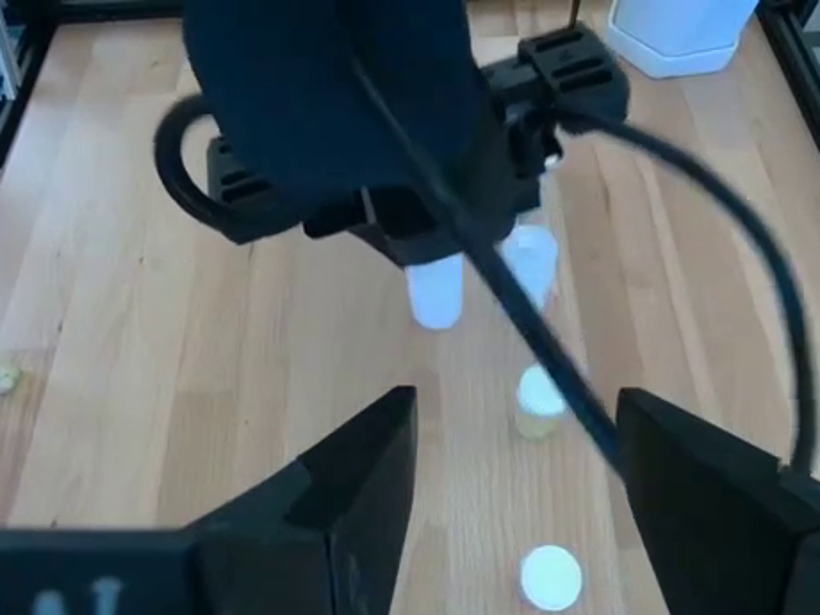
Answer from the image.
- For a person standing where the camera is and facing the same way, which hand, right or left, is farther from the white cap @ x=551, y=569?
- left
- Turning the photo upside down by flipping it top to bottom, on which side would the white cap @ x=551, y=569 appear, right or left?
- right
